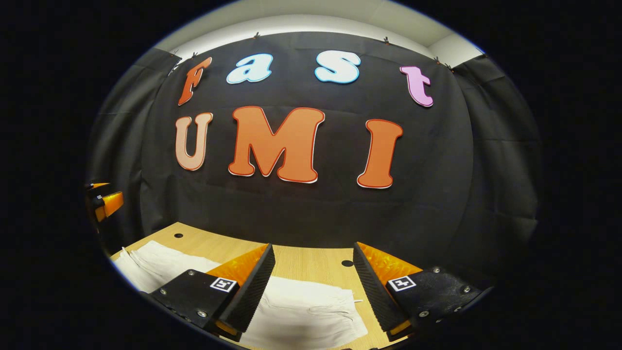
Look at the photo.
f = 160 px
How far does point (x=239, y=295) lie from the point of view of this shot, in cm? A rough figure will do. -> Around 6 cm.
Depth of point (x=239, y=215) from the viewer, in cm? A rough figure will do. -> 62 cm or so.
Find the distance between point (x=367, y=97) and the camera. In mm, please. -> I'd say 450 mm.
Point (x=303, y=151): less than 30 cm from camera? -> No.
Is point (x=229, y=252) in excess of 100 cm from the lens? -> No.
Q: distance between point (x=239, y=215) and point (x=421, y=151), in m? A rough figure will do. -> It comes to 0.78 m.
